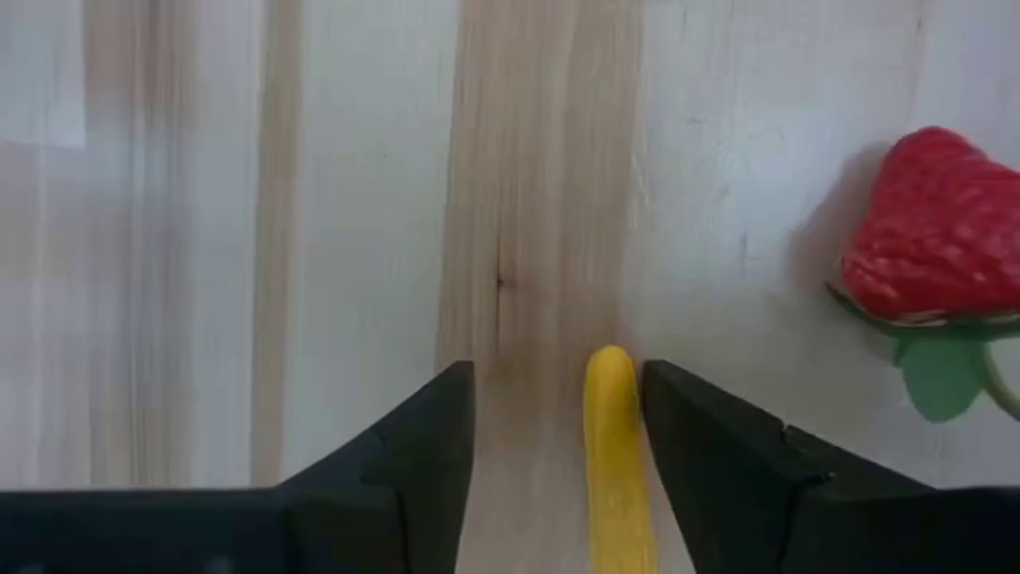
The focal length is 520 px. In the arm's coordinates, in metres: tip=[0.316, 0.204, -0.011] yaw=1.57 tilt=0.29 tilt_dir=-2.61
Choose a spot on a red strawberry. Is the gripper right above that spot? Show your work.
Red strawberry: pixel (937, 239)
Where the gripper would land: (562, 378)
Error right in the picture ~ 0.058 m
Error up in the picture ~ 0.030 m
Picture right, in the arm's axes = (cos(yaw), sin(yaw)) = (cos(1.57), sin(1.57)) = (0.001, 1.000)
Picture up, in the arm's axes = (-sin(yaw), cos(yaw)) = (-1.000, 0.001)
Move = error right * picture right + error up * picture up = 0.058 * (0.001, 1.000) + 0.030 * (-1.000, 0.001) = (-0.030, 0.058) m
Target = tip + move = (0.316, 0.204) + (-0.030, 0.058) = (0.286, 0.262) m
Distance to move = sqrt((-0.030)**2 + 0.058**2) = 0.065 m
Lined up (within 0.02 m)? 0.065 >= 0.02, so no
